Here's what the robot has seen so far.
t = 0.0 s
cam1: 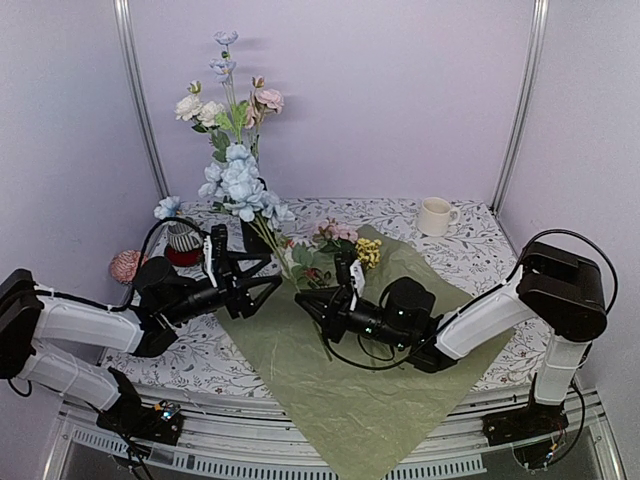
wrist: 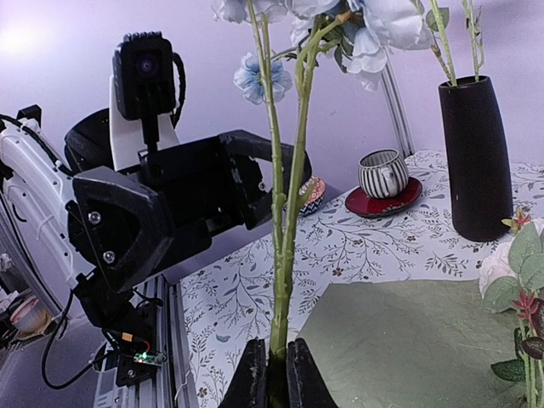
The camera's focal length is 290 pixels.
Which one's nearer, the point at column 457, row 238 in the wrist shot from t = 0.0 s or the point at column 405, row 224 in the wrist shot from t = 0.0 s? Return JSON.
{"result": "point at column 457, row 238 in the wrist shot from t = 0.0 s"}

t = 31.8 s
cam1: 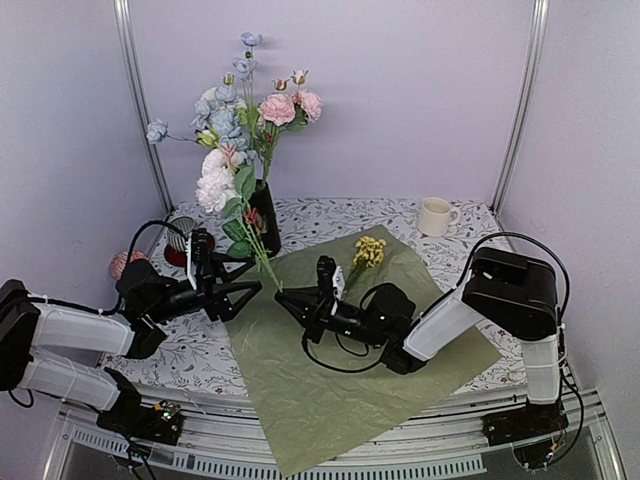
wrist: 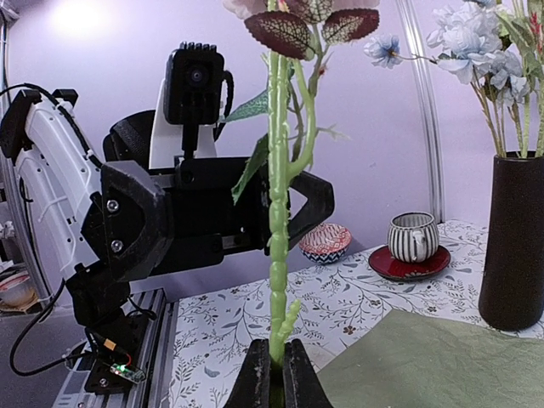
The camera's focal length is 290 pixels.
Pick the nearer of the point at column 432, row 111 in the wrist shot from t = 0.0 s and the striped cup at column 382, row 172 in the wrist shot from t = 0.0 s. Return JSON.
{"result": "striped cup at column 382, row 172 in the wrist shot from t = 0.0 s"}

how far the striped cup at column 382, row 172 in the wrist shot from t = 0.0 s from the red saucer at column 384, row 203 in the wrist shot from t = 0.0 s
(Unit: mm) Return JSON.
{"result_mm": 65}

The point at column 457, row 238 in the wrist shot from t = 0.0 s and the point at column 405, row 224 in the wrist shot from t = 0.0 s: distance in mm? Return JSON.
{"result_mm": 103}

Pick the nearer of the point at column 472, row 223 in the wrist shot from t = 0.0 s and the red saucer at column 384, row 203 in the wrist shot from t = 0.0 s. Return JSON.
{"result": "point at column 472, row 223 in the wrist shot from t = 0.0 s"}

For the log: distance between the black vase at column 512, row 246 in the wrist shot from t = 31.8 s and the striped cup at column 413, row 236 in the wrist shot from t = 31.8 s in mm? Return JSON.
{"result_mm": 212}

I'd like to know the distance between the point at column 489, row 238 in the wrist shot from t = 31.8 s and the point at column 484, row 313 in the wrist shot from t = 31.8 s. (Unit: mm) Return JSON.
{"result_mm": 101}

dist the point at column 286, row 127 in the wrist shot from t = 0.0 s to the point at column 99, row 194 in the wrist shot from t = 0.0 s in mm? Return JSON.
{"result_mm": 569}

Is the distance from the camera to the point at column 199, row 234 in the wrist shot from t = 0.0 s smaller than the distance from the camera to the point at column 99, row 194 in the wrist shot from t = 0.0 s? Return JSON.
{"result": false}

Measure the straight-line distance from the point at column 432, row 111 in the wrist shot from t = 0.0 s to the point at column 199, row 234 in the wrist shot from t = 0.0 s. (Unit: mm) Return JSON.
{"result_mm": 683}

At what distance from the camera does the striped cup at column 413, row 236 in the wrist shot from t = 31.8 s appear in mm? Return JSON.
{"result_mm": 454}

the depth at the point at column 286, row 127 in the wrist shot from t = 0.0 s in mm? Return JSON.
{"result_mm": 649}

